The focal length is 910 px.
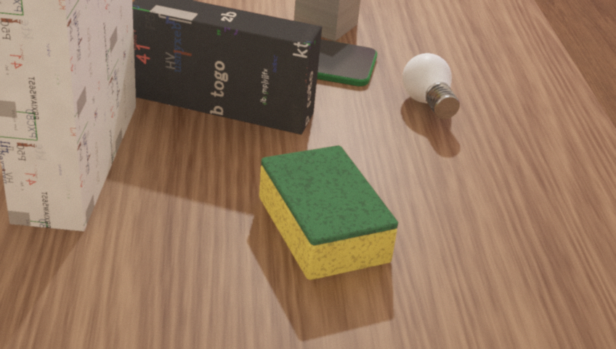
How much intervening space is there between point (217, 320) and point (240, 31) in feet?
0.897

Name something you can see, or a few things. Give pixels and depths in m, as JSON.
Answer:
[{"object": "sponge", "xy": [327, 211], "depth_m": 0.669}, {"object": "bulb", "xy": [431, 84], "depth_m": 0.849}, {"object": "box", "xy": [227, 62], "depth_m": 0.803}]

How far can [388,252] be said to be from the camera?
67.9 centimetres

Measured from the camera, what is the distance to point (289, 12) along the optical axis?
102.9cm

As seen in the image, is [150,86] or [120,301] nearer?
[120,301]

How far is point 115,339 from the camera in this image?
1.980 ft

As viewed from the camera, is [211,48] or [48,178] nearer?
[48,178]

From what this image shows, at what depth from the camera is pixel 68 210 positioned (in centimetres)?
67.9

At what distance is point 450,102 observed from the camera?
0.834 meters

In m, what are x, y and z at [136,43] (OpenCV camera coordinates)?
(-0.155, -0.118, 0.820)

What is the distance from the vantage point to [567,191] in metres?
0.784

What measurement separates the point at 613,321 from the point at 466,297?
0.106m

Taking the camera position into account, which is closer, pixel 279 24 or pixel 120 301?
pixel 120 301

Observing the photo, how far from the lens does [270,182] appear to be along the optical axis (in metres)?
0.707

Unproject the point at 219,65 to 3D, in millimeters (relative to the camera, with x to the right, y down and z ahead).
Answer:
(-79, -97, 807)

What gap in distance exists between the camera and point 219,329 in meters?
0.618

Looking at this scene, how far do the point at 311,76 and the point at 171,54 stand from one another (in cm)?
12.8

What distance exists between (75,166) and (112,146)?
10.4cm
